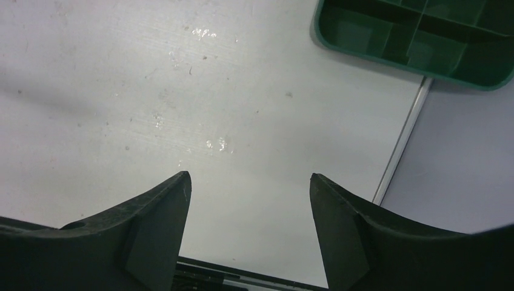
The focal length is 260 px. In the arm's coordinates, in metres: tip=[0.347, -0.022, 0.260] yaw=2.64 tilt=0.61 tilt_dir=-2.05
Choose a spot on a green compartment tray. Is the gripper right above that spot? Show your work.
Green compartment tray: pixel (441, 39)
Where the gripper would land: (254, 113)
Gap right in the picture ≈ 0.258 m
Gap up in the picture ≈ 0.106 m
Picture right, in the arm's axes = (cos(yaw), sin(yaw)) = (cos(2.64), sin(2.64)) = (-0.877, 0.481)
Picture up, in the arm's axes = (-sin(yaw), cos(yaw)) = (-0.481, -0.877)
Move = gap right * picture right + gap up * picture up = 0.258 * (-0.877, 0.481) + 0.106 * (-0.481, -0.877) = (-0.277, 0.031) m
Target = tip + move = (0.347, -0.022) + (-0.277, 0.031) = (0.070, 0.009) m
Distance to move = sqrt((-0.277)^2 + 0.031^2) = 0.279 m
Lined up (within 0.02 m)? 0.279 >= 0.02, so no
